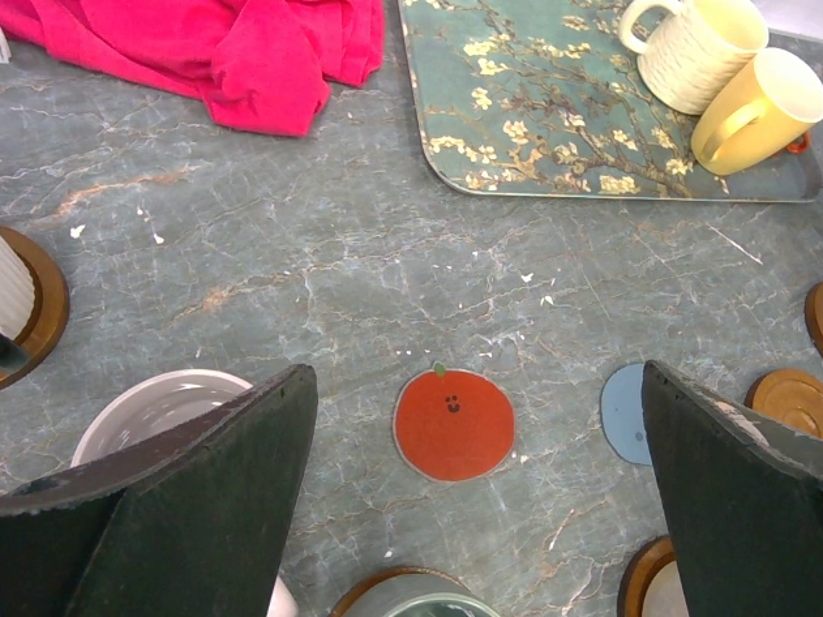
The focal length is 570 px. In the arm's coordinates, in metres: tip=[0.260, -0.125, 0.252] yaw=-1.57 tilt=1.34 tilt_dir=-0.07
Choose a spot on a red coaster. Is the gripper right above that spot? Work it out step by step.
Red coaster: pixel (453, 415)
Where the gripper would land: (364, 491)
Offset right in the image ≈ 0.057 m
Offset up in the image ≈ 0.053 m
Image right, in the arm's axes = (cos(yaw), sin(yaw)) = (cos(-1.57), sin(-1.57)) = (0.001, -1.000)
Image up, in the arm's axes = (-sin(yaw), cos(yaw)) = (1.000, 0.001)
Move = offset right × image right + offset up × image up = 0.057 × (0.001, -1.000) + 0.053 × (1.000, 0.001) = (0.053, -0.057) m
Target = tip + move = (0.260, -0.125) + (0.053, -0.057) = (0.313, -0.182) m
Distance to move = √(0.053² + (-0.057)²) = 0.078 m
Lined up (within 0.02 m)? 0.078 ≥ 0.02, so no
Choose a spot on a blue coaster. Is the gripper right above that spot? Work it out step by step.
Blue coaster: pixel (622, 405)
Where the gripper would land: (364, 491)
Offset right in the image ≈ 0.192 m
Offset up in the image ≈ 0.071 m
Image right, in the arm's axes = (cos(yaw), sin(yaw)) = (cos(-1.57), sin(-1.57)) = (0.001, -1.000)
Image up, in the arm's axes = (-sin(yaw), cos(yaw)) = (1.000, 0.001)
Move = offset right × image right + offset up × image up = 0.192 × (0.001, -1.000) + 0.071 × (1.000, 0.001) = (0.071, -0.192) m
Target = tip + move = (0.260, -0.125) + (0.071, -0.192) = (0.331, -0.317) m
Distance to move = √(0.071² + (-0.192)²) = 0.205 m
Lined up (within 0.02 m)? 0.205 ≥ 0.02, so no
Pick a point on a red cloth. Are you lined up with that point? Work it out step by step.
Red cloth: pixel (241, 50)
Where the gripper would land: (364, 491)
Offset right in the image ≈ -0.119 m
Offset up in the image ≈ 0.289 m
Image right, in the arm's axes = (cos(yaw), sin(yaw)) = (cos(-1.57), sin(-1.57)) = (0.001, -1.000)
Image up, in the arm's axes = (-sin(yaw), cos(yaw)) = (1.000, 0.001)
Move = offset right × image right + offset up × image up = -0.119 × (0.001, -1.000) + 0.289 × (1.000, 0.001) = (0.289, 0.119) m
Target = tip + move = (0.260, -0.125) + (0.289, 0.119) = (0.549, -0.006) m
Distance to move = √(0.289² + 0.119²) = 0.313 m
Lined up (within 0.02 m)? 0.313 ≥ 0.02, so no
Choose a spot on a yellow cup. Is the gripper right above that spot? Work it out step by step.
Yellow cup: pixel (768, 107)
Where the gripper would land: (364, 491)
Offset right in the image ≈ 0.297 m
Offset up in the image ≈ 0.306 m
Image right, in the arm's axes = (cos(yaw), sin(yaw)) = (cos(-1.57), sin(-1.57)) = (0.001, -1.000)
Image up, in the arm's axes = (-sin(yaw), cos(yaw)) = (1.000, 0.001)
Move = offset right × image right + offset up × image up = 0.297 × (0.001, -1.000) + 0.306 × (1.000, 0.001) = (0.306, -0.297) m
Target = tip + move = (0.260, -0.125) + (0.306, -0.297) = (0.566, -0.422) m
Distance to move = √(0.306² + (-0.297)²) = 0.426 m
Lined up (within 0.02 m)? 0.426 ≥ 0.02, so no
